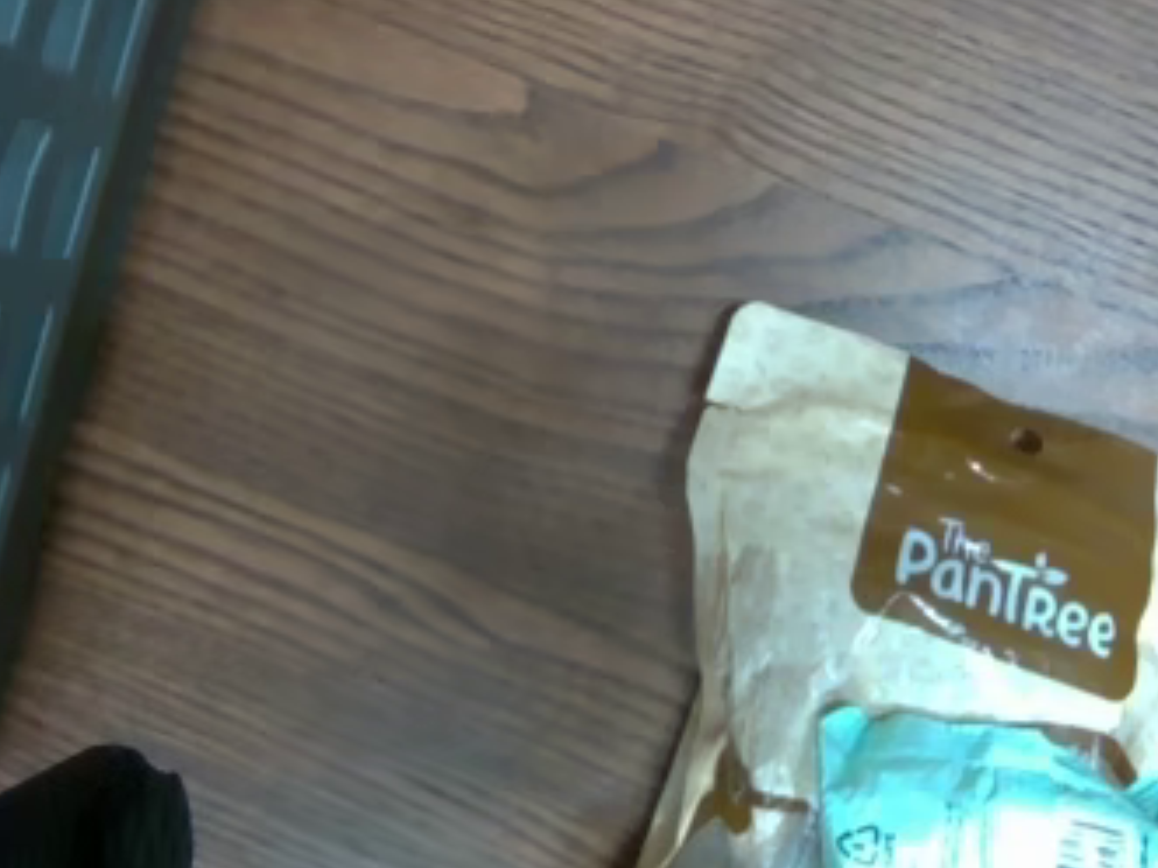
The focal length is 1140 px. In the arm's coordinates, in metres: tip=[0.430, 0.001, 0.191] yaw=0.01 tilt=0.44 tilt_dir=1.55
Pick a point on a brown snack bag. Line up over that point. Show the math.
Brown snack bag: at (974, 565)
Where the gripper would land: (703, 552)
Gap right in the image: about 0.061 m
Gap up in the image: about -0.002 m
Image right, in the arm's axes = (cos(yaw), sin(yaw)) = (cos(0.01), sin(0.01)) = (1.000, 0.010)
Image up, in the arm's axes = (-sin(yaw), cos(yaw)) = (-0.010, 1.000)
Move = gap right * image right + gap up * image up = 0.061 * (1.000, 0.010) + (-0.002) * (-0.010, 1.000) = (0.061, -0.001) m
Target = tip + move = (0.430, 0.001) + (0.061, -0.001) = (0.491, 0.000) m
Distance to move = sqrt(0.061^2 + (-0.001)^2) = 0.061 m
Lined up to begin with (within 0.02 m)? 0.061 >= 0.02, so no
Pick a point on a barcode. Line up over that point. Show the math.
Barcode: at (1089, 855)
Where the gripper would land: (703, 552)
Gap right in the image: about 0.081 m
Gap up in the image: about -0.060 m
Image right, in the arm's axes = (cos(yaw), sin(yaw)) = (cos(0.01), sin(0.01)) = (1.000, 0.010)
Image up, in the arm's axes = (-sin(yaw), cos(yaw)) = (-0.010, 1.000)
Move = gap right * image right + gap up * image up = 0.081 * (1.000, 0.010) + (-0.060) * (-0.010, 1.000) = (0.082, -0.059) m
Target = tip + move = (0.430, 0.001) + (0.082, -0.059) = (0.512, -0.058) m
Distance to move = sqrt(0.082^2 + (-0.059)^2) = 0.101 m
Lined up to begin with (within 0.02 m)? 0.101 >= 0.02, so no
